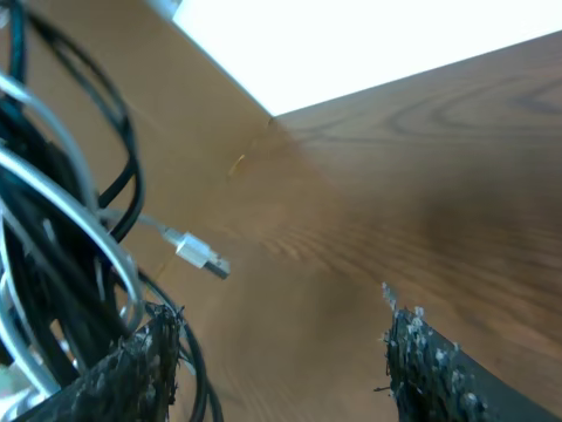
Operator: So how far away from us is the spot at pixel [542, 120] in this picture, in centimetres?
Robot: ~36.8 centimetres
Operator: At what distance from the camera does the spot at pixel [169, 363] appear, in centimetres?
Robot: ~9.1 centimetres
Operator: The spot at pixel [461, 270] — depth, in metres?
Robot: ~0.335 metres
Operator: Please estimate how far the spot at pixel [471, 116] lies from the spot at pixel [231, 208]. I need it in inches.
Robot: ~21.0 inches
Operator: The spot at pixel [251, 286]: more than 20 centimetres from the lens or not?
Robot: Yes
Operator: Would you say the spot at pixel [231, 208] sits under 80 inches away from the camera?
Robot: Yes
